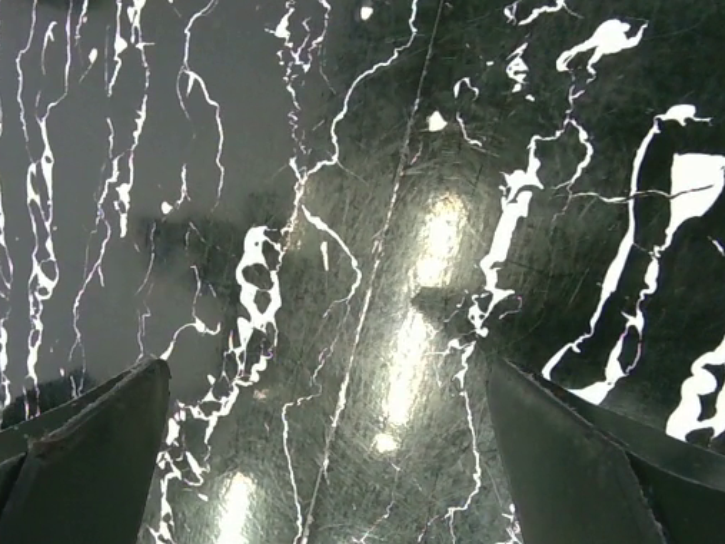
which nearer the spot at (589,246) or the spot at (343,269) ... the spot at (589,246)
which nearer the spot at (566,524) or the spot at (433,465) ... the spot at (566,524)
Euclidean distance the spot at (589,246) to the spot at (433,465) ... 95 millimeters
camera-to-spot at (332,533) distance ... 230 millimeters
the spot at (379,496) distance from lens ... 217 millimeters
